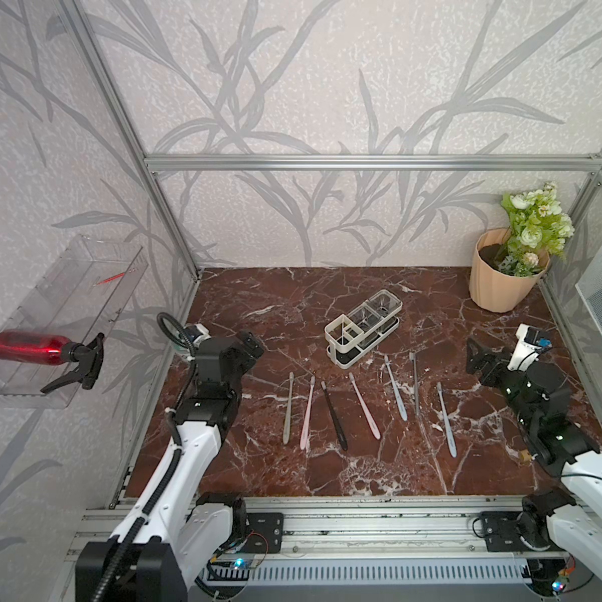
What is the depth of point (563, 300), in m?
1.19
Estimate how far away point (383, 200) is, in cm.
108.1
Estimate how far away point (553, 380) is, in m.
0.59
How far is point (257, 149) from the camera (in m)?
0.95
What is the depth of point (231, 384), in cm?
66.5
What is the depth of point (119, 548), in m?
0.40
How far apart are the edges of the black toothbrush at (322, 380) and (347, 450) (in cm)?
18.1
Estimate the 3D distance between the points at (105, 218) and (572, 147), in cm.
115.8
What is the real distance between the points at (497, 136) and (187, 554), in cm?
106.0
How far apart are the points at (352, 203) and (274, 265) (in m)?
0.36
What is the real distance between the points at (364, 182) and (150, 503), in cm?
87.1
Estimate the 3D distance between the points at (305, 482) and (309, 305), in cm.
51.2
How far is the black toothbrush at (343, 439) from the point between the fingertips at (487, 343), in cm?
39.9
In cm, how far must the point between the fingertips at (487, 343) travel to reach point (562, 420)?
22.2
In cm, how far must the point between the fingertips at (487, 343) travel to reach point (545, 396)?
22.6
